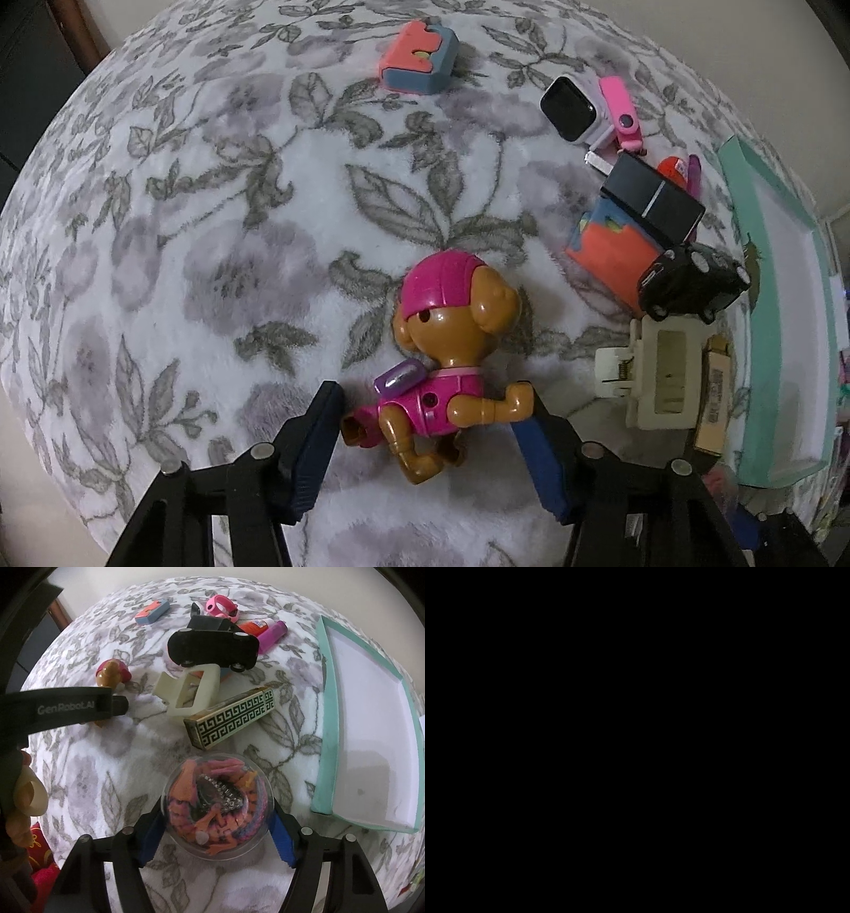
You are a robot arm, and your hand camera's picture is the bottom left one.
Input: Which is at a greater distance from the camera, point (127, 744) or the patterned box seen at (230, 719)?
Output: point (127, 744)
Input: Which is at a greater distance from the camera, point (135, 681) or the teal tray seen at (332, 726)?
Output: point (135, 681)
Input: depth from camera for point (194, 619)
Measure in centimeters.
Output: 13.2
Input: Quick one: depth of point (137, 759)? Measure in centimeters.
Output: 13.2
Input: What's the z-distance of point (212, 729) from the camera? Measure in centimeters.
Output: 9.8
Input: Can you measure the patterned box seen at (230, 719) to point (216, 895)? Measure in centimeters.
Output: 14.2
